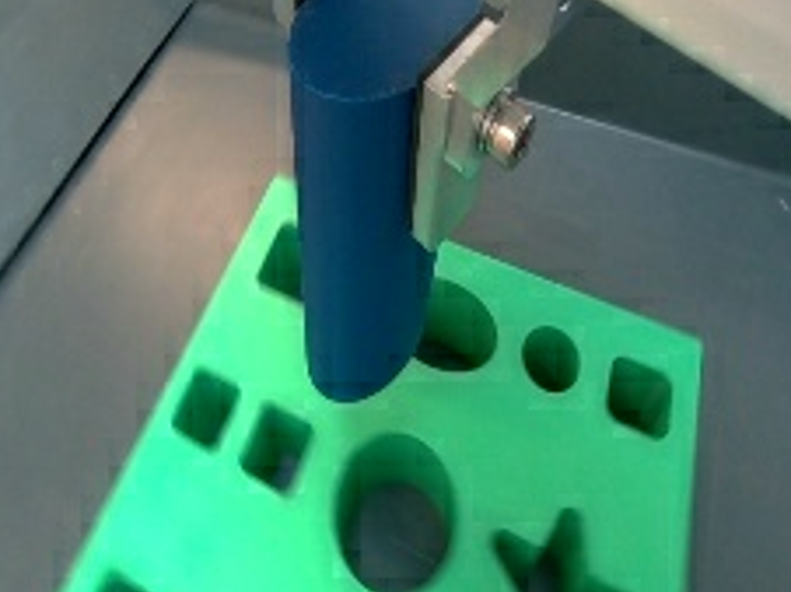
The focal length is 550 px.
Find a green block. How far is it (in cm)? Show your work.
Position in the image: (547, 432)
Endpoints: (136, 447), (692, 481)
Size in the image = sqrt((692 - 136)^2 + (481 - 447)^2) = 557 px
Real size ≈ 24.4 cm
Depth = focal length * real size / size in the image = 550 * 24.4 / 557 = 24.1 cm
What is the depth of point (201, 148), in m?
0.41
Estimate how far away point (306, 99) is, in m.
0.11
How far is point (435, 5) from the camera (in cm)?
12.5
